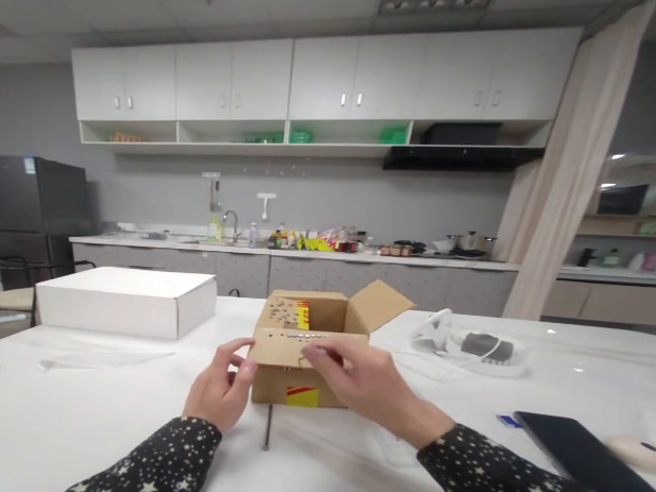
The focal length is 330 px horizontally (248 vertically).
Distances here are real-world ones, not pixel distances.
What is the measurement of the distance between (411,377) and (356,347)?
37.7 cm

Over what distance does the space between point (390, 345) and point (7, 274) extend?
3.25m

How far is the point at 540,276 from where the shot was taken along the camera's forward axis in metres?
2.26

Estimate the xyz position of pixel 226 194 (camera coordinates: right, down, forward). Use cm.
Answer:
(-88.5, -59.0, 289.0)

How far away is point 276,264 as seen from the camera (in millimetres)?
2386

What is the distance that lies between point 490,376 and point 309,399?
0.39 m

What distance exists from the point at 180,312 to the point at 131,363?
170 millimetres

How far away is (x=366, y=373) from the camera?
0.955 ft

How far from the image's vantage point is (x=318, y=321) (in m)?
0.63

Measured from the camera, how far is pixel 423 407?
0.30 metres

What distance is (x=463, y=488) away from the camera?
0.25 meters

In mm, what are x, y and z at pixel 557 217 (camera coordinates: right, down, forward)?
(1324, -200, 2276)

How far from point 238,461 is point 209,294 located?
0.57 meters

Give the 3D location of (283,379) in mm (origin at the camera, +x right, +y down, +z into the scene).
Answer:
(-63, 253, 443)

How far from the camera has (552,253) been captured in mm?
2250

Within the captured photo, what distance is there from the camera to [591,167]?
2.10 meters

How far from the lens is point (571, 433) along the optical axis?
0.47 m
